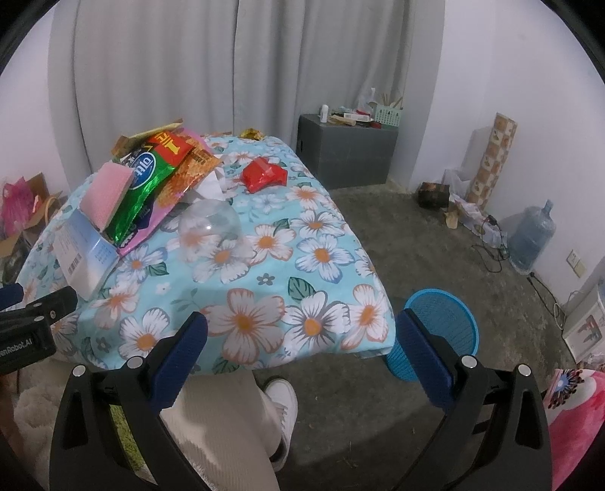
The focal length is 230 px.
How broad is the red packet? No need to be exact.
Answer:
0.07 m
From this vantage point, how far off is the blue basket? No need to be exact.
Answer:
0.59 m
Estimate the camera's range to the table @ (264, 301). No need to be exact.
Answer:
0.19 m
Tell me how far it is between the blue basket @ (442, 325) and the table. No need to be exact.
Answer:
0.64 m
